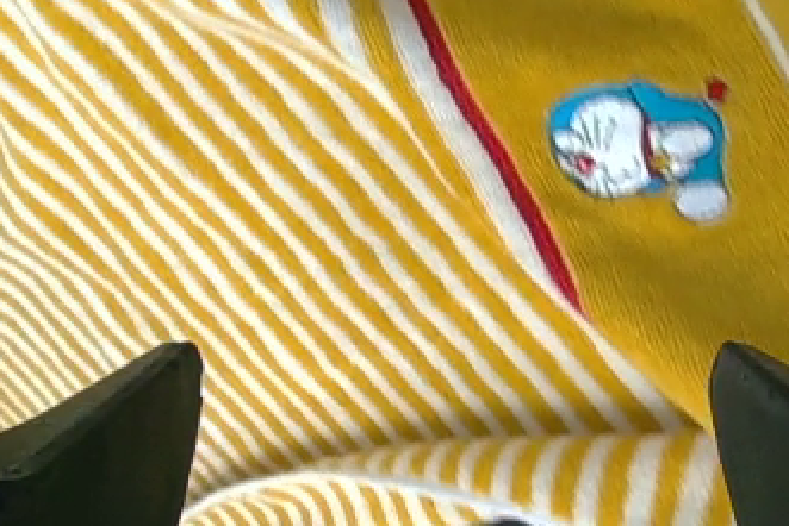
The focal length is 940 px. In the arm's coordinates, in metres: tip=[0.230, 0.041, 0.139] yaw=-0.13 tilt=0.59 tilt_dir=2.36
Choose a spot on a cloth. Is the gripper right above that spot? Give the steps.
Cloth: pixel (389, 58)
Spot straight below the gripper: (676, 116)
Gap right in the image: about -0.073 m
Gap up in the image: about 0.011 m
Image right, in the arm's axes = (cos(yaw), sin(yaw)) = (cos(-0.13), sin(-0.13)) = (0.992, -0.130)
Image up, in the arm's axes = (-sin(yaw), cos(yaw)) = (0.130, 0.992)
Move = gap right * image right + gap up * image up = -0.073 * (0.992, -0.130) + 0.011 * (0.130, 0.992) = (-0.071, 0.020) m
Goal = tip + move = (0.230, 0.041) + (-0.071, 0.020) = (0.159, 0.061) m
Length of the move = sqrt((-0.071)^2 + 0.020^2) = 0.074 m
Lined up (within 0.02 m)? 0.074 >= 0.02, so no
